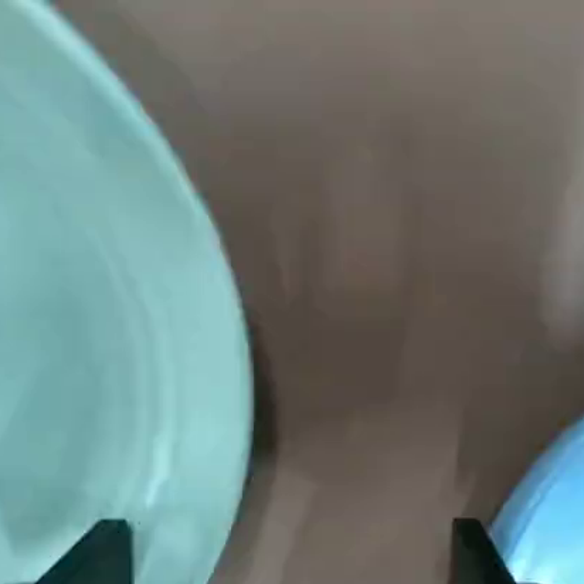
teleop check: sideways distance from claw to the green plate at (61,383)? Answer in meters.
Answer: 0.059 meters left
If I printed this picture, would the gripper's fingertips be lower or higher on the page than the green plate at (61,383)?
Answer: lower
